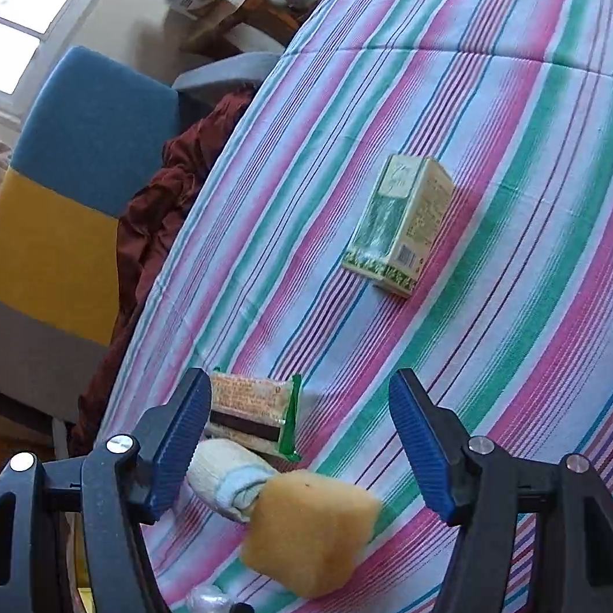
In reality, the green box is 0.041 m wide.
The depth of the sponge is 0.138 m.
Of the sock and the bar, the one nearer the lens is the sock.
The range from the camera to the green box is 0.166 m.
